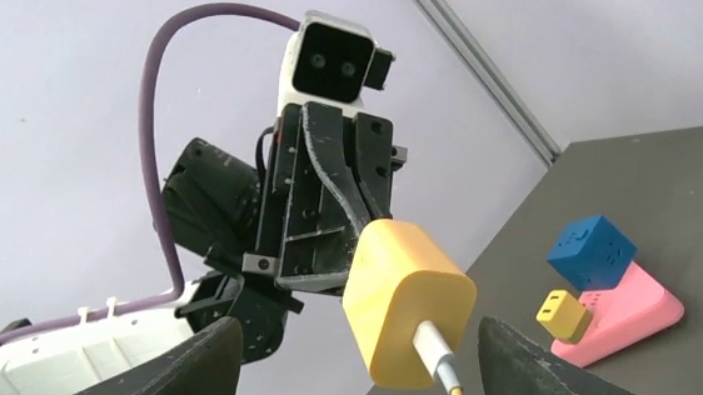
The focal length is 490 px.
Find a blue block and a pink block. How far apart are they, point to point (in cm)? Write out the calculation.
Blue block: at (591, 255), depth ≈ 52.2 cm
Pink block: at (638, 309), depth ≈ 47.7 cm
Offset in the image plane ≈ 6.0 cm
Depth offset = 52.2 − 47.7 = 4.5 cm
Straight-line distance = √(offset in the image plane² + depth offset²) = √(6.0² + 4.5²) = 7.5 cm
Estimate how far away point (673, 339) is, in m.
0.478
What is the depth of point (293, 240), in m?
0.252
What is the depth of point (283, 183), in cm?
26.3
